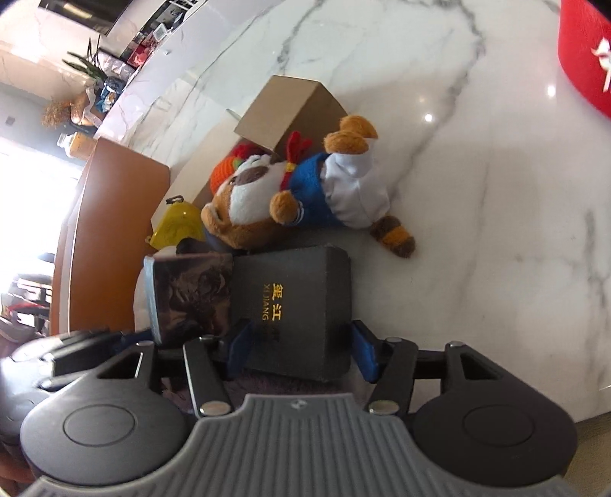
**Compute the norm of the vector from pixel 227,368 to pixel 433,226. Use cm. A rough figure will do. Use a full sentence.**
The distance from pixel 227,368 to pixel 433,226 is 13cm.

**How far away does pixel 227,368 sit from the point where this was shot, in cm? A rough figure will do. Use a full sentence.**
The z-distance from the camera to pixel 227,368 is 9cm.

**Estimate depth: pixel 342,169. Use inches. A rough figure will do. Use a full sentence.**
The estimated depth of pixel 342,169 from the camera is 5in.

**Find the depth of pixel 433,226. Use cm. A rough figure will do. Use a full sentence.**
Measured from the camera, pixel 433,226 is 15cm away.

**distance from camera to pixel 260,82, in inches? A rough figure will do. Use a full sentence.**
Looking through the camera, pixel 260,82 is about 11in away.

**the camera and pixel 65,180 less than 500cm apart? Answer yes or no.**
yes

